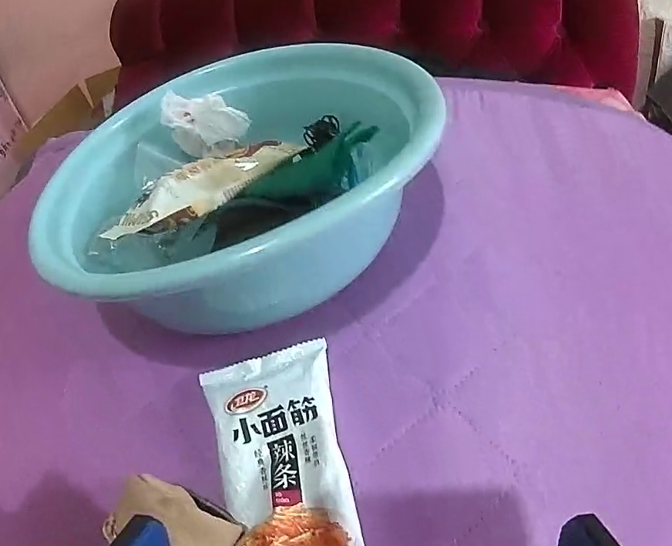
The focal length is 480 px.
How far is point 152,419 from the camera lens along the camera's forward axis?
0.254m

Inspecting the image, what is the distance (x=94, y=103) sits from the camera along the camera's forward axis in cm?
131.6

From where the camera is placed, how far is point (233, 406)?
0.752 feet

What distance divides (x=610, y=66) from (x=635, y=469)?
1009mm

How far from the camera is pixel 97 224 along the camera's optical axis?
312mm

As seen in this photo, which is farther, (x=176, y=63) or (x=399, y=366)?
(x=176, y=63)

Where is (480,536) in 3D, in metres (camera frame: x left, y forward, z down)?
(-0.063, 0.175, 0.112)

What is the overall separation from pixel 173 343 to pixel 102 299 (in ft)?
0.323

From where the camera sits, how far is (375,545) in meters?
0.183

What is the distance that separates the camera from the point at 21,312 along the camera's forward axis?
34.7 centimetres

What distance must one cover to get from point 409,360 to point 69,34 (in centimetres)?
149.8

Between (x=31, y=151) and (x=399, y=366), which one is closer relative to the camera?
(x=399, y=366)

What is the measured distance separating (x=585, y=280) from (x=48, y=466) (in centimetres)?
35.5

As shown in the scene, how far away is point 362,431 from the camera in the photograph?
0.734ft

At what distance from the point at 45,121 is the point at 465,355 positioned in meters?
1.349

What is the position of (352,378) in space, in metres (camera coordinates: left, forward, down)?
(-0.009, 0.246, 0.056)

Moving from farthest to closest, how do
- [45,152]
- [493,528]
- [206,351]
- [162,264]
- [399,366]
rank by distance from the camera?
[45,152], [162,264], [206,351], [399,366], [493,528]

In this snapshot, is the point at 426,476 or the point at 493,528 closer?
the point at 493,528

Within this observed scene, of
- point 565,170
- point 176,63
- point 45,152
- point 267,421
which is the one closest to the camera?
point 267,421

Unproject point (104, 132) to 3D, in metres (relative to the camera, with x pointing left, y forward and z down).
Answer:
(0.181, 0.334, -0.119)

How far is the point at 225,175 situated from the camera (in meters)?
0.305

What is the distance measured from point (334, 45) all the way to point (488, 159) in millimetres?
151

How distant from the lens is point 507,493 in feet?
0.610
